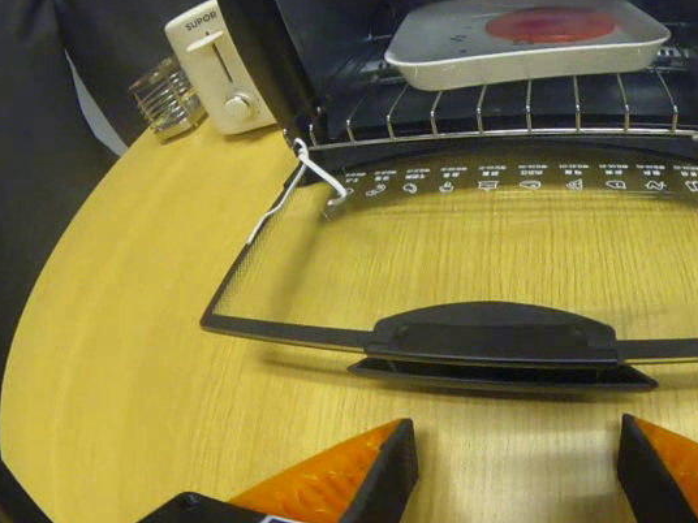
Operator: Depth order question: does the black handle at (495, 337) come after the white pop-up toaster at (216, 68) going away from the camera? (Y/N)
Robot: N
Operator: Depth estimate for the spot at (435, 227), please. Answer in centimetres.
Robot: 22.0 cm
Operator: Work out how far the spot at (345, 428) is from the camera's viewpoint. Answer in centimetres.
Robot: 17.2 cm
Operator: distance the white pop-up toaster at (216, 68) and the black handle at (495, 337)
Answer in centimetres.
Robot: 33.9 cm
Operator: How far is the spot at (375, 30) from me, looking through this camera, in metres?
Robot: 0.307 m
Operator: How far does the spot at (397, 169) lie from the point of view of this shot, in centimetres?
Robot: 23.5 cm
